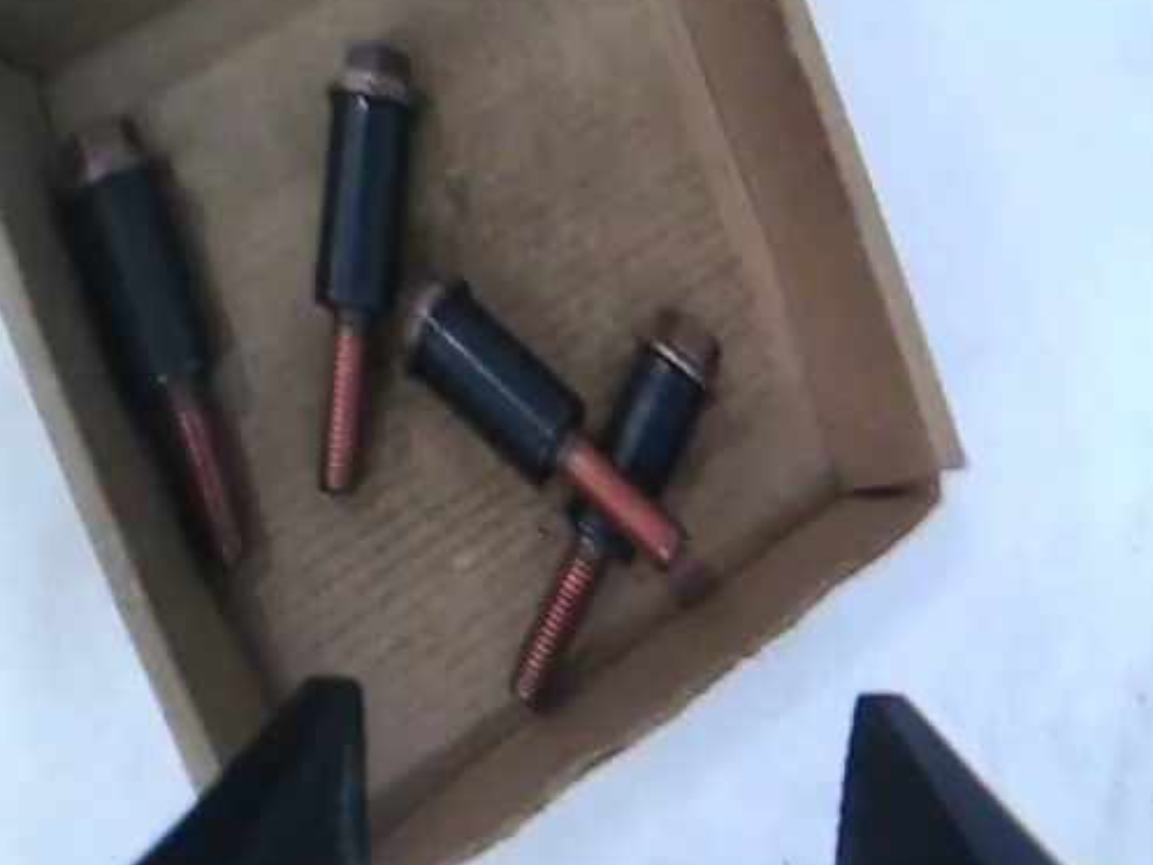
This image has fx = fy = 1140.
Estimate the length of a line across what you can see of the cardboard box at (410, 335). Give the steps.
Physical span: about 15.9 cm
Endpoints: (64, 465), (861, 167)
Span in pixels = sqrt((861 - 64)^2 + (465 - 167)^2) = 851 px
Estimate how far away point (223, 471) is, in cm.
24.6
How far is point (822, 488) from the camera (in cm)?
26.9
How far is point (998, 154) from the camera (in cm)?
26.6
